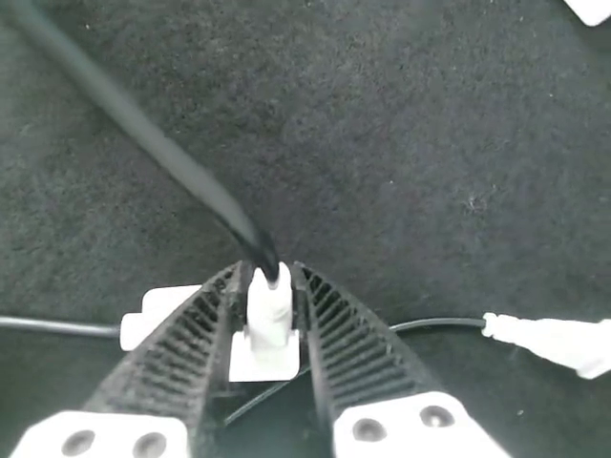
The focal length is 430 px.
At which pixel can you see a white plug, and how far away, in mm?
(269, 309), 118 mm

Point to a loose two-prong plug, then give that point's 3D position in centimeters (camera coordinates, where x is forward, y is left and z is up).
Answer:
[554,338], at (13.9, -8.1, -3.7)

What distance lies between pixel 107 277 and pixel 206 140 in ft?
0.19

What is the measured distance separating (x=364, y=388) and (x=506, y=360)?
0.291ft

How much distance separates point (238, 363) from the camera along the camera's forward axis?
12.5 centimetres

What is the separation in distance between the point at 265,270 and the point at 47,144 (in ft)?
0.33

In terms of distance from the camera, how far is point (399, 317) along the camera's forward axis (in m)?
0.15

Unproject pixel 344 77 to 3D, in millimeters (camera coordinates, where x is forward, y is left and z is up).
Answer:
(161, -16, 54)

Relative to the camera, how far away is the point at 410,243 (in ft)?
0.51

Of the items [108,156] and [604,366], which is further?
[108,156]

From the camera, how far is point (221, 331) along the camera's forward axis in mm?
103

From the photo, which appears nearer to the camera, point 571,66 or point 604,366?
point 604,366

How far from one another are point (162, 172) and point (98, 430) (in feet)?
0.32

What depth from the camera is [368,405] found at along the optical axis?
79 millimetres

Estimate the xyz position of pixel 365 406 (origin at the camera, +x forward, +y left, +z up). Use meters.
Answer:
(0.078, -0.012, -0.033)

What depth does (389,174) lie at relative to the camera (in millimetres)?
157

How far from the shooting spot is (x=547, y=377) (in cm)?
15.0

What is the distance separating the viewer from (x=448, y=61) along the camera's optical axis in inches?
6.42
